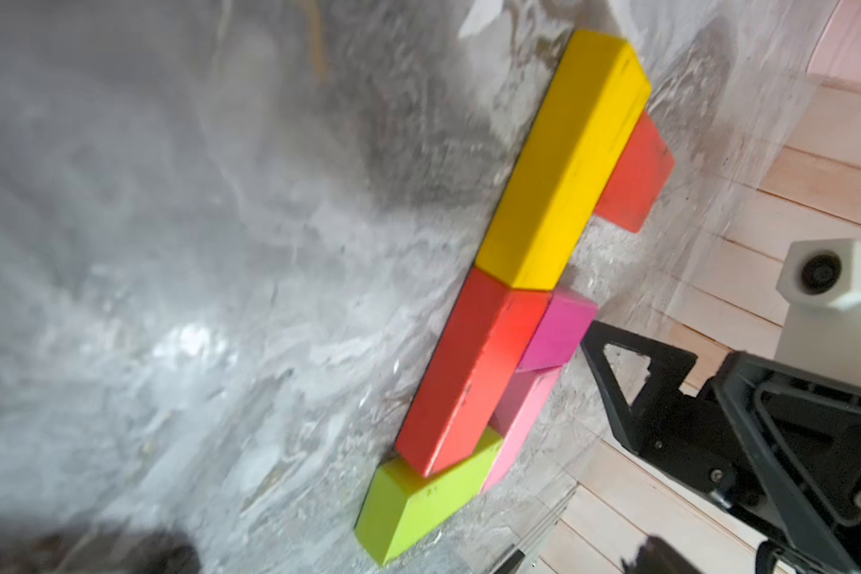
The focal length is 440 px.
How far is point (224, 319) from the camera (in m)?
0.073
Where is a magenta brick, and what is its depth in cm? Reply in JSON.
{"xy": [572, 311], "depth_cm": 16.1}
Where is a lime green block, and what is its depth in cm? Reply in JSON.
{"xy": [410, 503], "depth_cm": 13.6}
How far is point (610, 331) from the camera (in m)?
0.251
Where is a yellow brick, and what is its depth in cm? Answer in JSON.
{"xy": [598, 90], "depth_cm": 10.3}
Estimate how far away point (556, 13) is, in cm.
9.7
